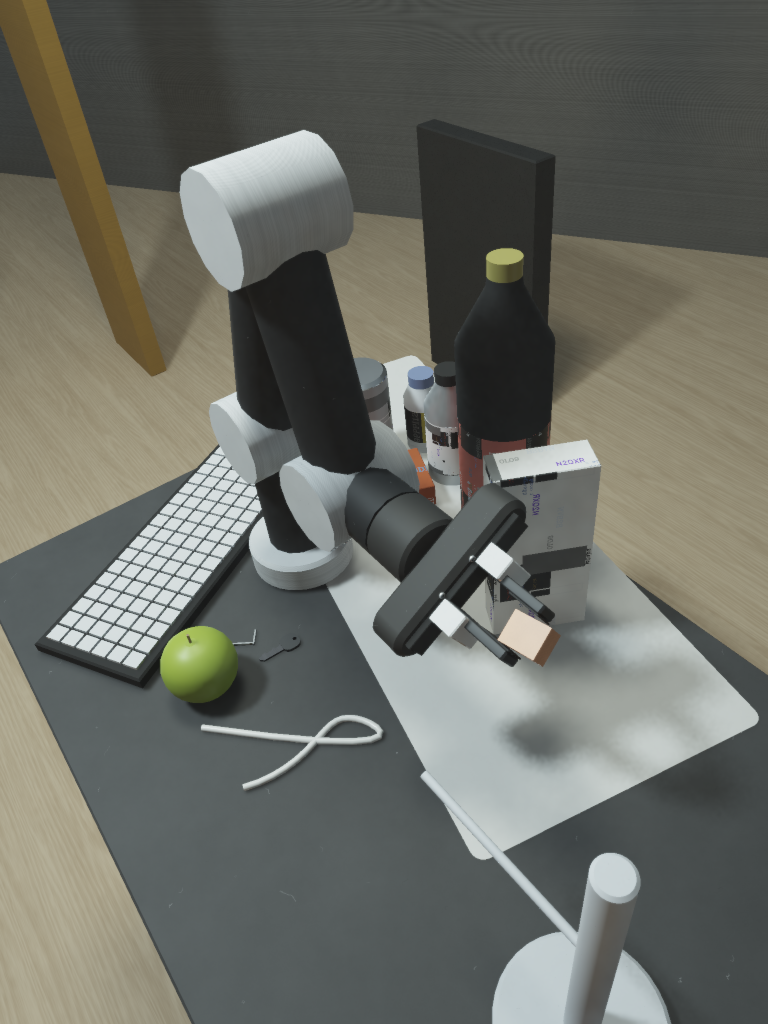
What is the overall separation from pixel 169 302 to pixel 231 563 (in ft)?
7.736

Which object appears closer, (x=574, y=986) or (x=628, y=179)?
(x=574, y=986)

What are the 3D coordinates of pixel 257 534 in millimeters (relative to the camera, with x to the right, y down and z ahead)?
(-133, 24, 839)

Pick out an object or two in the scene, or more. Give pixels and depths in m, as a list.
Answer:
- bottle [502,371]: 0.671 m
- keyboard [160,577]: 0.832 m

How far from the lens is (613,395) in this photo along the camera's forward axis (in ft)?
7.406

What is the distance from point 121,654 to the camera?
760mm

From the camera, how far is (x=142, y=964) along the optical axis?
125.9 centimetres

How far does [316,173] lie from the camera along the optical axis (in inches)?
20.61

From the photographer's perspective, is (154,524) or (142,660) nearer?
(142,660)

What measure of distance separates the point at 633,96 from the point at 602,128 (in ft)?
0.462

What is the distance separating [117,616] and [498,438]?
414 mm

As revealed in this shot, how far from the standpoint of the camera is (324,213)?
531 millimetres

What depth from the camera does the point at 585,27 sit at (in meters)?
2.575

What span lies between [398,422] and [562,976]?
2.160ft

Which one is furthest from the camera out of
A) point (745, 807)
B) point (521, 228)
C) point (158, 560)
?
point (521, 228)

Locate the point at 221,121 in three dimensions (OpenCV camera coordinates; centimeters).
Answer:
(-70.1, -168.5, 344.0)

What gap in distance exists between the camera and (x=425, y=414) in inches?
34.54

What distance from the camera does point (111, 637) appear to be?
77.7 cm
